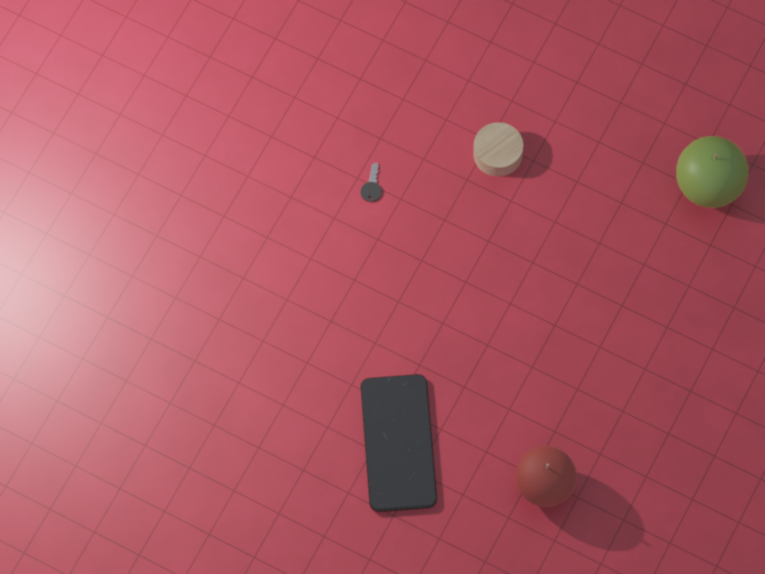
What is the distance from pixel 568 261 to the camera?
3.150 m

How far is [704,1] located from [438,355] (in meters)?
0.514

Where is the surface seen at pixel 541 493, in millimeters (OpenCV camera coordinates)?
(163, 211, 3004)

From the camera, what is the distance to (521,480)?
3.014 meters

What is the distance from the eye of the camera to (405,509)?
119.94 inches

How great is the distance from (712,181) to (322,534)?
557 mm

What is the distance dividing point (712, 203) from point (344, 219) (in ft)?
1.294

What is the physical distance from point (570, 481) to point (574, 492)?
0.150 ft

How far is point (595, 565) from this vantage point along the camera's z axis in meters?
3.025

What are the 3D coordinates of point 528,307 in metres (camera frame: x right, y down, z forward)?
(0.156, 0.022, 3.131)

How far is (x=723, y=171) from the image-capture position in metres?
3.112

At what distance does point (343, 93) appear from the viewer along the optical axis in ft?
10.583

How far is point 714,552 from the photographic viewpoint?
3.029 m

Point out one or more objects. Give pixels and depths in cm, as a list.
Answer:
- key (371, 186): 318.1 cm

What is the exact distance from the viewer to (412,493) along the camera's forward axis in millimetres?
3047
